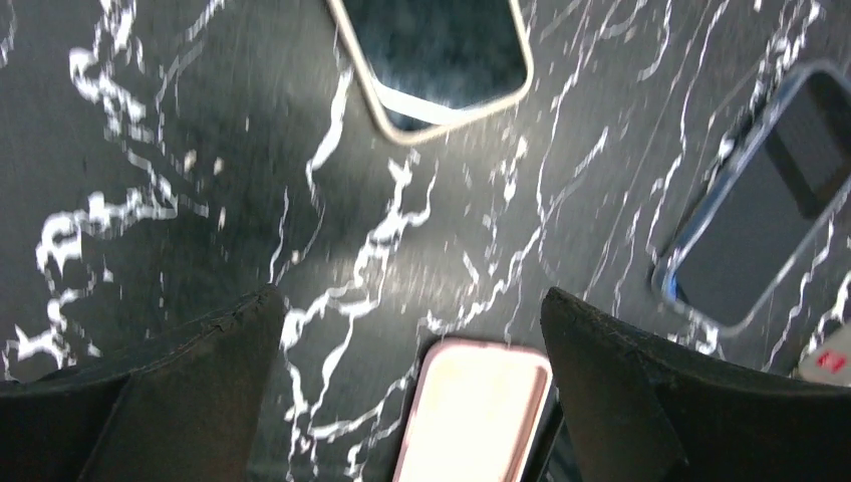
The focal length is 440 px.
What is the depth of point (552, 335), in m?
0.137
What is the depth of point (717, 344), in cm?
28.1
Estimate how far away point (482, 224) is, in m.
0.224
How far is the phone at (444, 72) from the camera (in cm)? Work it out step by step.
Real size: about 7.9 cm
Edges: (356, 72), (532, 72)
Size in the image = 532 - 356 = 176 px
Depth = focal length * real size / size in the image = 440 * 7.9 / 176 = 19.8 cm
